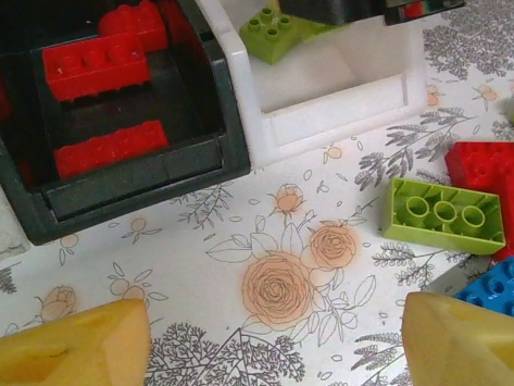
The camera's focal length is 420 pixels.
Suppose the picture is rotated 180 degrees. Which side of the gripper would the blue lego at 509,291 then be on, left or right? left
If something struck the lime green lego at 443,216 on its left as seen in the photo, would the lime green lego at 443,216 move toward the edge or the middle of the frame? the edge
